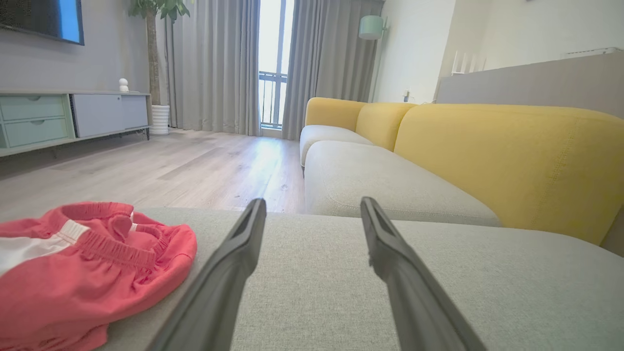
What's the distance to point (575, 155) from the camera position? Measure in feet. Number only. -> 2.0
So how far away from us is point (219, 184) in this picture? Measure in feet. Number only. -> 5.3
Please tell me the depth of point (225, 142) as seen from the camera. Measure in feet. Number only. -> 9.8
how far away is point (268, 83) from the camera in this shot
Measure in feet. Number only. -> 12.0
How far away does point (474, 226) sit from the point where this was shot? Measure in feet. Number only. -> 1.8
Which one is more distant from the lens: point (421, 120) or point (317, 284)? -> point (421, 120)
